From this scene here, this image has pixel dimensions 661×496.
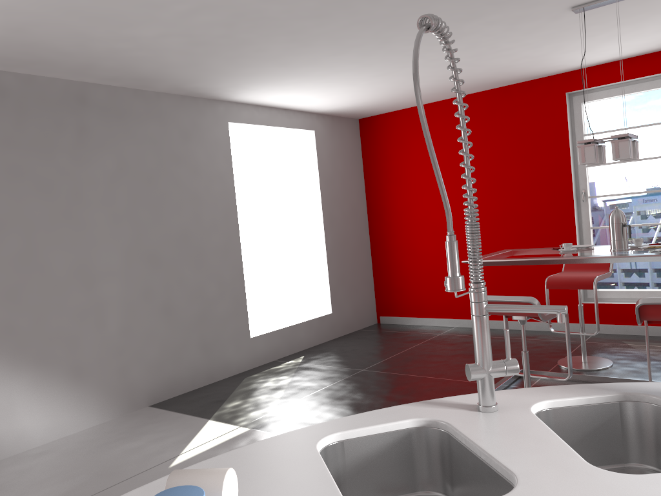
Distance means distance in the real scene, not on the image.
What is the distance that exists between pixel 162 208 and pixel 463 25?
2.79 meters

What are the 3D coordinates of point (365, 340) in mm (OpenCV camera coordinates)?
(386, 1029, 6406)

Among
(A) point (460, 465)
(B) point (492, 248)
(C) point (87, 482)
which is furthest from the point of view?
(B) point (492, 248)

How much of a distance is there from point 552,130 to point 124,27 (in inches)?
166

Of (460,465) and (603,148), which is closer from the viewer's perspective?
(460,465)

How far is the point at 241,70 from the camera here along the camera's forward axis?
4481 mm

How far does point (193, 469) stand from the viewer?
960 millimetres

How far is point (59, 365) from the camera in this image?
13.5ft

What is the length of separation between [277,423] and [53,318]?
1775 mm

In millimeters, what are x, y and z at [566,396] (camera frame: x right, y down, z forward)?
(591, 371, 1433)

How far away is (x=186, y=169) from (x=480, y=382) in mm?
4178

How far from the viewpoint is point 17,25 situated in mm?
3147

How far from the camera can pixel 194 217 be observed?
5.13 metres

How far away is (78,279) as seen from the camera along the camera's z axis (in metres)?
4.26

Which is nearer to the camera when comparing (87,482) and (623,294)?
(87,482)

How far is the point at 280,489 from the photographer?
1.08 m

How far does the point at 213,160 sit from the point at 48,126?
154 centimetres

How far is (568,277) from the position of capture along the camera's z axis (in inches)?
181

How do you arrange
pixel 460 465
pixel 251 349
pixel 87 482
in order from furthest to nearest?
pixel 251 349
pixel 87 482
pixel 460 465

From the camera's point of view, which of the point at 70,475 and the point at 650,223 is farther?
the point at 650,223

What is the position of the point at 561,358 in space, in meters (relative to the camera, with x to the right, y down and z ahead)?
(1.99, 0.95, 4.94)

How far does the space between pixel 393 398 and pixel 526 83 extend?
3.58 metres

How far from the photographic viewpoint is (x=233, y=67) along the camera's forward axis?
437 centimetres
